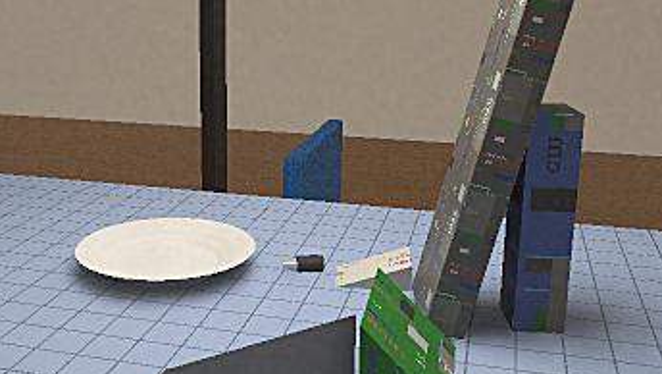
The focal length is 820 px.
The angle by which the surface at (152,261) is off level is 0 deg.
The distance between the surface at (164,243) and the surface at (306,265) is 0.141 m.
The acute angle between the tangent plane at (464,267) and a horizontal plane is 90 deg.
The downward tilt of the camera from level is 16 deg.
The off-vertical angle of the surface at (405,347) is 46 deg.
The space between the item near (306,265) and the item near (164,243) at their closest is 0.026 m.
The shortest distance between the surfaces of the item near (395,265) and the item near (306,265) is 0.011 m.
